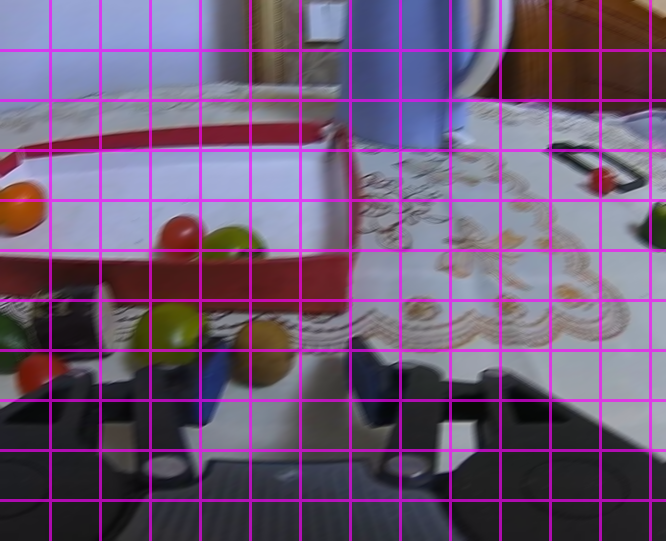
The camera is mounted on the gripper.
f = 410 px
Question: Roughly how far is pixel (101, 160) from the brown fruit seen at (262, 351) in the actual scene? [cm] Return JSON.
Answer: {"value_cm": 28.2}

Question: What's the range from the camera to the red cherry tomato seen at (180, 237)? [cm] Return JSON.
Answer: {"value_cm": 21.7}

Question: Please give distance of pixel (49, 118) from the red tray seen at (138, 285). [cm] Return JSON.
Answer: {"value_cm": 53.3}

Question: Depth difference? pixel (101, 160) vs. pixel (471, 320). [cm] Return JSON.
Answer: {"value_cm": 12.2}

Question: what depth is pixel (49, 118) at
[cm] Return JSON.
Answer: {"value_cm": 50.2}

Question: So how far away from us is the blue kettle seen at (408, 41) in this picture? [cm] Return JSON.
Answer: {"value_cm": 33.6}

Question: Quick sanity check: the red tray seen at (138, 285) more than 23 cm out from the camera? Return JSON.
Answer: {"value": false}

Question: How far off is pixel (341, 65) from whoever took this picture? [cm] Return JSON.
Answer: {"value_cm": 39.8}

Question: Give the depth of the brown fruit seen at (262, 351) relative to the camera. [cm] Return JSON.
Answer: {"value_cm": 15.2}

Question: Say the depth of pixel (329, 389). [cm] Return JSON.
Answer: {"value_cm": 16.5}

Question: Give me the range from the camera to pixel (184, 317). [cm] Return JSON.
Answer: {"value_cm": 15.2}

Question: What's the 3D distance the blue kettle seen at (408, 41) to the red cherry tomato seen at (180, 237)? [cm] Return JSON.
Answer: {"value_cm": 27.7}

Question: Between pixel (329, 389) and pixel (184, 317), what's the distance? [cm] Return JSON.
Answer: {"value_cm": 6.5}

